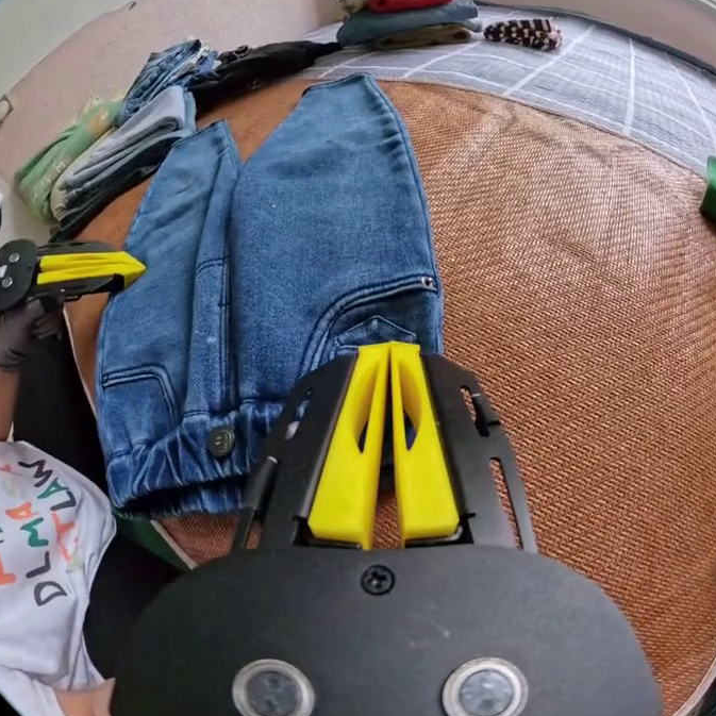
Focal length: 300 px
[request] Work out how far pixel (526, 259) is from the camera's viewpoint. In cm, please.
[reply] 30.7
[request] What's the distance between pixel (558, 355) and pixel (497, 264)? In cm, please.
[reply] 12.8
[request] Which is farther from the spot the photo was taken from, pixel (497, 264) or pixel (578, 414)?
[reply] pixel (497, 264)
[request] Let me know the depth of pixel (603, 273). In cm, please.
[reply] 27.0
[request] Work out how far pixel (572, 170) is from the camera's viewpoint. In cm, please.
[reply] 34.4
[request] Which object, pixel (558, 355) or pixel (249, 121), has more distance to the camera?
[reply] pixel (249, 121)
[request] How far is pixel (572, 170) located from pixel (526, 259)? In cm, please.
[reply] 23.6
